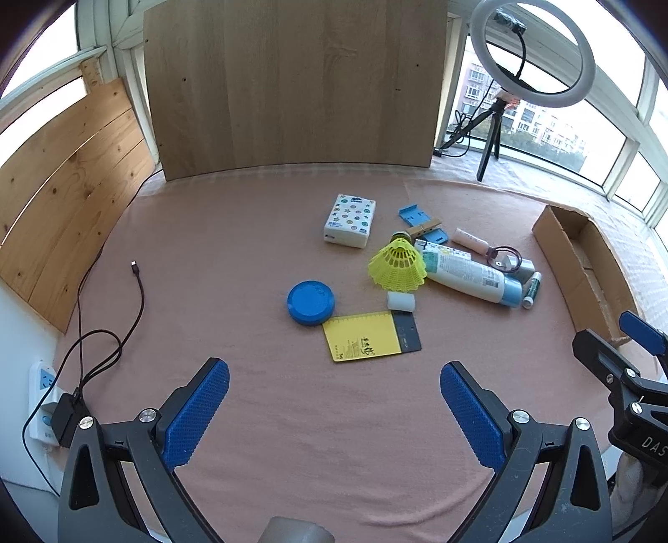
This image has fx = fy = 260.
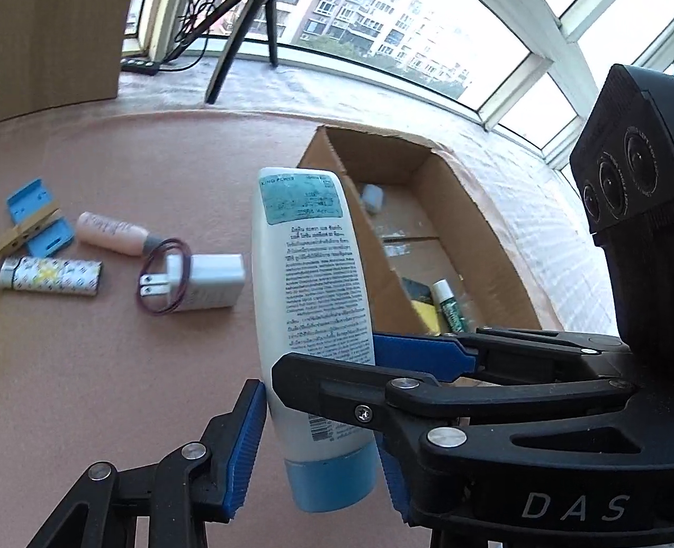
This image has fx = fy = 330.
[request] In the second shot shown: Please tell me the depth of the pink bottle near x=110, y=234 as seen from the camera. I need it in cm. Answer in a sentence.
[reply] It's about 19.4 centimeters away.
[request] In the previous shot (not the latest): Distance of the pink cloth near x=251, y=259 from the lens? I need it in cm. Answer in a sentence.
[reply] It's roughly 31.1 centimeters from the lens.
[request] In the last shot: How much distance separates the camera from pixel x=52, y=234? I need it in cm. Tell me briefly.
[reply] Roughly 17.8 centimeters from the viewpoint.
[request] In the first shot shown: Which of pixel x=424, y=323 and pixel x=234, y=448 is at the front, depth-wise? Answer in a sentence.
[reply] It's pixel x=234, y=448.
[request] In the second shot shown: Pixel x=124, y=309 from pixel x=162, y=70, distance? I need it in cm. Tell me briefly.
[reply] Around 36.4 centimeters, point to point.
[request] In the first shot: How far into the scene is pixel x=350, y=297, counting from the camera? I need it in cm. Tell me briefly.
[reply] 28.4 centimeters.
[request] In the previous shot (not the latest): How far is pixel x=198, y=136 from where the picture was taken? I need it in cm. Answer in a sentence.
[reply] The depth is 37.4 centimeters.
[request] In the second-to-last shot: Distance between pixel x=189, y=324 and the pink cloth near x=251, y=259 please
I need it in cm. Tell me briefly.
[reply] Roughly 11.2 centimeters in a straight line.
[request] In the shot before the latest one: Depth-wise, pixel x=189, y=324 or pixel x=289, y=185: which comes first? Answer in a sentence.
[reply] Pixel x=189, y=324 is closer to the camera.
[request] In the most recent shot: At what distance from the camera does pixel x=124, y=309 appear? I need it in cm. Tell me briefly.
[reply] About 18.8 centimeters from the camera.
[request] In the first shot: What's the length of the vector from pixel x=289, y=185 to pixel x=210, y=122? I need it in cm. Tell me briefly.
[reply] 20.6 centimeters or so.
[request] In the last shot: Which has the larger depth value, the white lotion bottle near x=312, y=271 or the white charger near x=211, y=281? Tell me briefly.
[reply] Probably the white charger.
